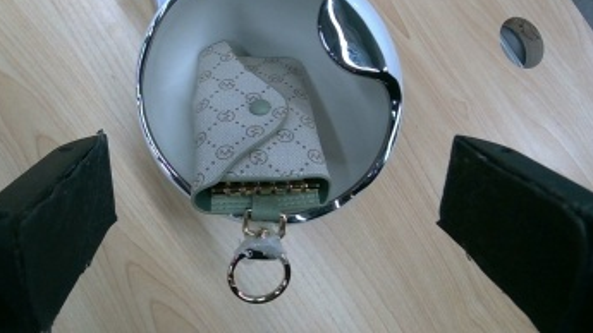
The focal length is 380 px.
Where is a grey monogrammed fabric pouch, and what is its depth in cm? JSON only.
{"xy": [262, 174], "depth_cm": 16.5}
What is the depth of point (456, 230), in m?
0.087
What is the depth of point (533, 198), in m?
0.066
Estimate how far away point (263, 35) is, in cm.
23.5
